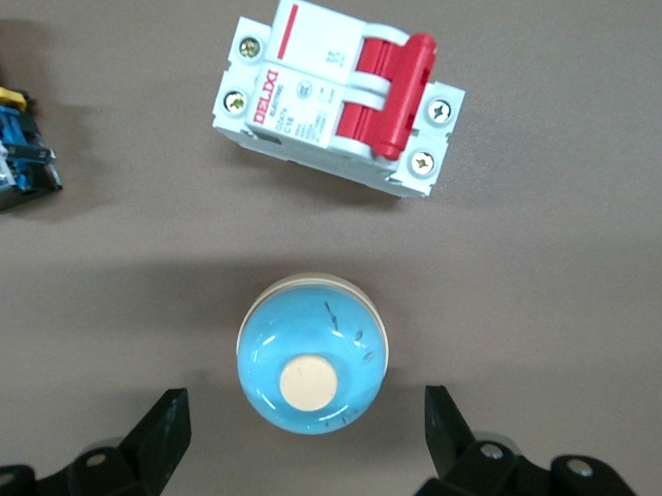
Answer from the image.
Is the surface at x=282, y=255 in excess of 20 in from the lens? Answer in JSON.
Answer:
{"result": false}
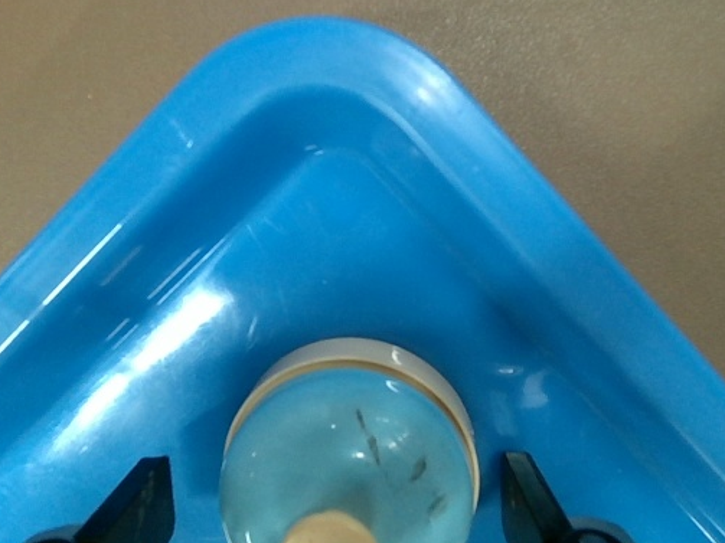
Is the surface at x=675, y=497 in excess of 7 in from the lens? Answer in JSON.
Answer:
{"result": false}
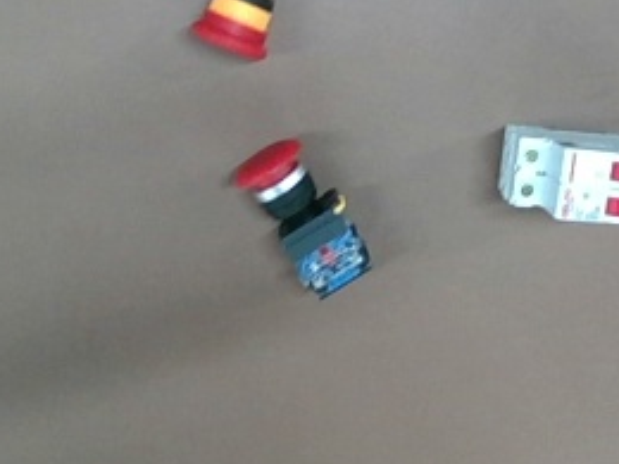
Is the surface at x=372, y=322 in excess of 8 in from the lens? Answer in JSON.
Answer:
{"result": true}
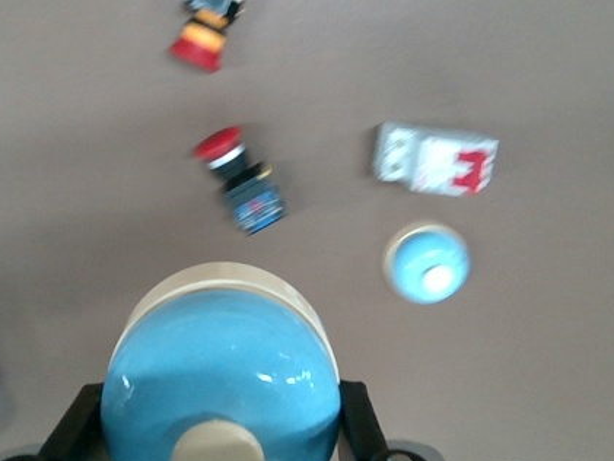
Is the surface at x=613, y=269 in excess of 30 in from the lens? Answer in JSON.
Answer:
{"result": false}
